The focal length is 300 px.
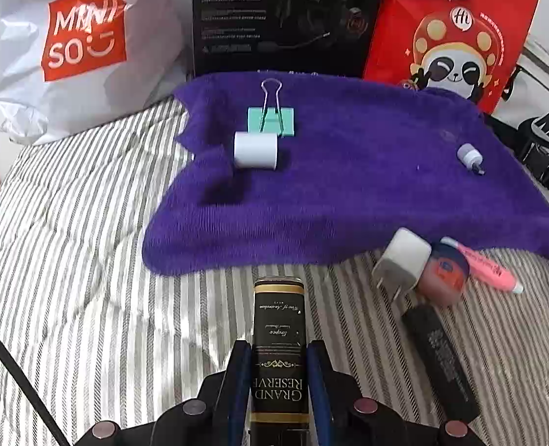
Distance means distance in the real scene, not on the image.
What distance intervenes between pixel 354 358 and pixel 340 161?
0.537 ft

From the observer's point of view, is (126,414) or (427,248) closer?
(126,414)

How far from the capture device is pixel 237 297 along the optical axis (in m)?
0.17

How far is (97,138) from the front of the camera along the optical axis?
10.78 inches

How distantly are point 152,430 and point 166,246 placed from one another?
0.12 metres

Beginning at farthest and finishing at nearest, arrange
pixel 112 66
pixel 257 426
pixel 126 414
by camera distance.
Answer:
pixel 112 66
pixel 126 414
pixel 257 426

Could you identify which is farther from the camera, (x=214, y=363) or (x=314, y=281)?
(x=314, y=281)

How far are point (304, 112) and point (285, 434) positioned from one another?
0.29 m

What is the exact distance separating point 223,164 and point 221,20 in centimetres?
21.0

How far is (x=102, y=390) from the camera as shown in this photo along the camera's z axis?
0.404 feet

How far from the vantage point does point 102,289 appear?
165 mm

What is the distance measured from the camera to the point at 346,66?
1.103ft

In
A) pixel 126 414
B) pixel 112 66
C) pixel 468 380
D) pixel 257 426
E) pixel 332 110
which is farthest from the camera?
pixel 332 110

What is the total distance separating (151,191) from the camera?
8.72 inches

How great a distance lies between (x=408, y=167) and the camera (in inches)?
10.18

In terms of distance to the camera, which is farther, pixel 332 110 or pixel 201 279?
pixel 332 110

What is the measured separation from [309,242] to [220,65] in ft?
0.85

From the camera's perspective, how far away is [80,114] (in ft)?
0.85

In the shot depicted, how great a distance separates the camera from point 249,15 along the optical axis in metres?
0.28

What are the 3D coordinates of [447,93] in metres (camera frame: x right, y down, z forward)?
(0.222, -0.179, 0.321)

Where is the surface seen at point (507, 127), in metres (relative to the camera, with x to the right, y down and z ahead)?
(0.358, -0.169, 0.351)

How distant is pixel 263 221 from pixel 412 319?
0.10 m

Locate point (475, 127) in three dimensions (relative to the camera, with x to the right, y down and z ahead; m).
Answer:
(0.251, -0.133, 0.307)
